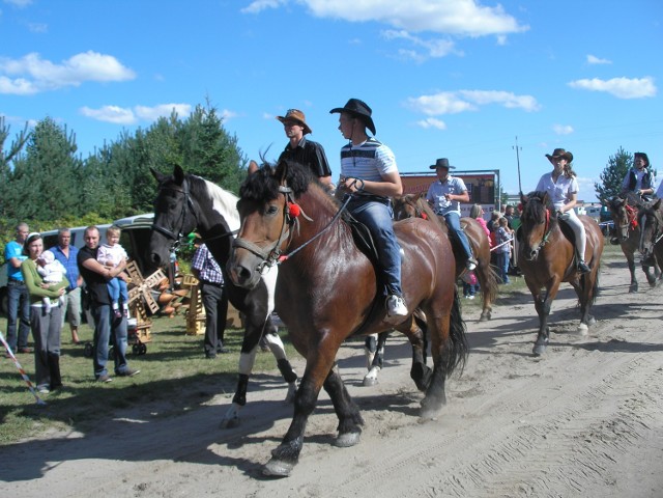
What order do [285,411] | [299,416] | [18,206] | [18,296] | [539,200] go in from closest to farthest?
[299,416] < [285,411] < [539,200] < [18,296] < [18,206]

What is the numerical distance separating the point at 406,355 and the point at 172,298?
25.8 ft

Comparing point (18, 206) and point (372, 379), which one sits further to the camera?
point (18, 206)

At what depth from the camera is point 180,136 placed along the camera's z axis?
36719 millimetres

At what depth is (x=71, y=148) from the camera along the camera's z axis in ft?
113

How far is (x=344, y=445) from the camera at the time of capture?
486cm

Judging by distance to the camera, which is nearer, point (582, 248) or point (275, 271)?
point (275, 271)

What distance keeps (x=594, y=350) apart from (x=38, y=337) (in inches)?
299

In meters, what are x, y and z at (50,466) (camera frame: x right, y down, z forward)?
(-2.33, 1.80, 4.71)

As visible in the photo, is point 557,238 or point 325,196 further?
point 557,238

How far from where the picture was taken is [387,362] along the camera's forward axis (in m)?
8.38

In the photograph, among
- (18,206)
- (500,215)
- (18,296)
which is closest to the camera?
(18,296)

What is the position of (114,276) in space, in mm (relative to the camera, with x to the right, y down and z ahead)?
(-2973, 376, 7785)

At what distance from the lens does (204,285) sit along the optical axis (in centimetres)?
957

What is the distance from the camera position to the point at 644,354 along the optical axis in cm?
777

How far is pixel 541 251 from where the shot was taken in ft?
29.6

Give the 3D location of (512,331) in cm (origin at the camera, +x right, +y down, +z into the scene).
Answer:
(326, 149, 1026)

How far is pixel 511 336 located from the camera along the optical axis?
9.78 metres

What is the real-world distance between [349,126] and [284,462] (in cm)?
308

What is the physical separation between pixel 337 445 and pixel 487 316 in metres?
7.49

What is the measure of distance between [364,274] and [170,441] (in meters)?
2.42

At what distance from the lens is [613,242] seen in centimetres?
1503

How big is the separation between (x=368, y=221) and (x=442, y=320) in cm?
165
